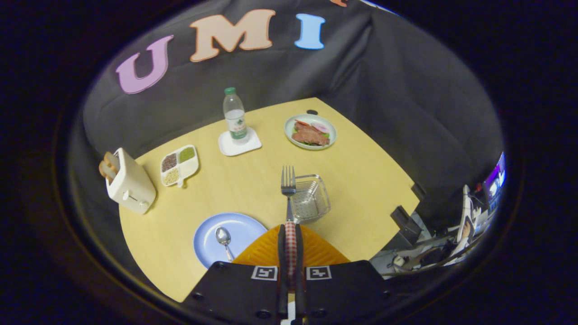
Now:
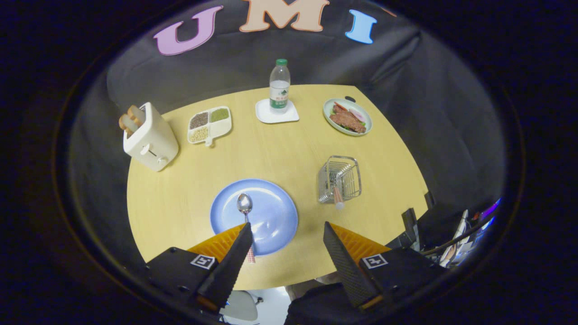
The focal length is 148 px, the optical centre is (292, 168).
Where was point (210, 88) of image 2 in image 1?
[176, 126]
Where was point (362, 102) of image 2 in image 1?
[325, 112]
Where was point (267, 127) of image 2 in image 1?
[232, 160]
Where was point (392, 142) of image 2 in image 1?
[363, 145]
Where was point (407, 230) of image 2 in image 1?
[401, 228]
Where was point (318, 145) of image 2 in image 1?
[284, 167]
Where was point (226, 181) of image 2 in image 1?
[203, 218]
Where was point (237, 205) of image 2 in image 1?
[216, 238]
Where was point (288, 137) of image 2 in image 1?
[253, 165]
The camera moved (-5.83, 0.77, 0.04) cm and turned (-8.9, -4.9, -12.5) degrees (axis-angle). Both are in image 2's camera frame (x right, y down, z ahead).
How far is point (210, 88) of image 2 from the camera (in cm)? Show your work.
In image 1: (176, 126)
Lens distortion: too large to triangulate
Depth by eye ≈ 52.7 cm
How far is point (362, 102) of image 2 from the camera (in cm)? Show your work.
In image 1: (325, 112)
Lens distortion: too large to triangulate
Depth by eye ≈ 61.7 cm
